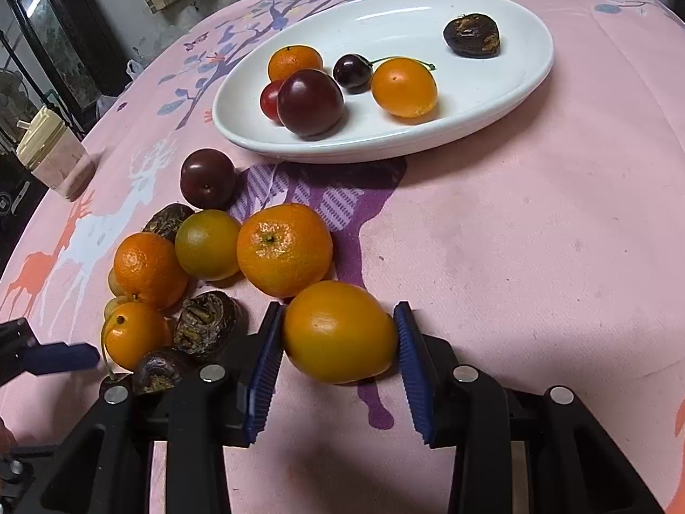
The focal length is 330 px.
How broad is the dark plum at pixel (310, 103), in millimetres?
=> 40 millimetres
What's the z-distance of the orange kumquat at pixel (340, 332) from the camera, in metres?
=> 0.101 metres
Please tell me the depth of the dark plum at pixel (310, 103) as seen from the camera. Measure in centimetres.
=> 18.0 centimetres
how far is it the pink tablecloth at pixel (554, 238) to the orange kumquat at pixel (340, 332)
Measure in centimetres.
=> 9.6 centimetres
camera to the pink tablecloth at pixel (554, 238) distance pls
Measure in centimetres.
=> 11.9 centimetres
